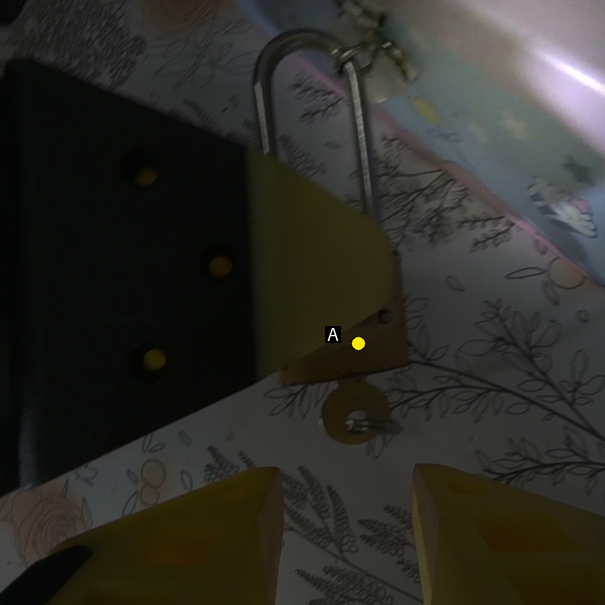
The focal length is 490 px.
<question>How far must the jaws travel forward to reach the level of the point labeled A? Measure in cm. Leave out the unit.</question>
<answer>2.1</answer>
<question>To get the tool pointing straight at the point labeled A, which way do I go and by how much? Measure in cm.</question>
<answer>right: 0.3 and up: 2.0</answer>
